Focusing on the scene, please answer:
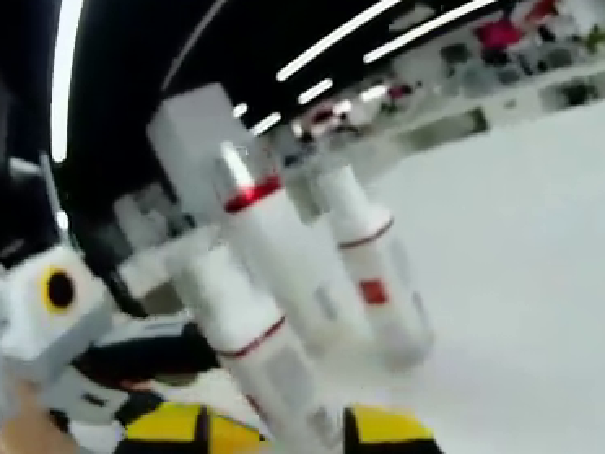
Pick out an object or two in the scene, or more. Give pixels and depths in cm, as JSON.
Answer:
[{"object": "wide pump bottle", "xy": [262, 357], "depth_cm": 12.1}]

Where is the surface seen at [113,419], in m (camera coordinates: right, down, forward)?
(-0.093, 0.093, 0.132)

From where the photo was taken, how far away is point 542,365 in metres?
0.13

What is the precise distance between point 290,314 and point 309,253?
4.9cm

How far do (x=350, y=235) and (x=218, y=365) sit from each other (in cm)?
10.4

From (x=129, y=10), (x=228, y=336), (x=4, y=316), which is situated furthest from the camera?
(x=129, y=10)

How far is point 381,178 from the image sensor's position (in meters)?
0.85

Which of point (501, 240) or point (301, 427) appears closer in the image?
point (301, 427)

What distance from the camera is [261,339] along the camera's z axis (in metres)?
0.12

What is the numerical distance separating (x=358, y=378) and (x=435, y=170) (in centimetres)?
54.9

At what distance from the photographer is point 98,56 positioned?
2949 mm

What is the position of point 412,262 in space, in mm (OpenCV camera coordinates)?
(105, 33, 319)

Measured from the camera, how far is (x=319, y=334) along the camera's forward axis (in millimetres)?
249

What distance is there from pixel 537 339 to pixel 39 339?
0.27 meters

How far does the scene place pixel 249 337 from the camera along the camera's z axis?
0.12 metres

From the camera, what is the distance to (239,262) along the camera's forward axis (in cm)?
13.2

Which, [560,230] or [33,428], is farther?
[560,230]

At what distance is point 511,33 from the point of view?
327.8 cm
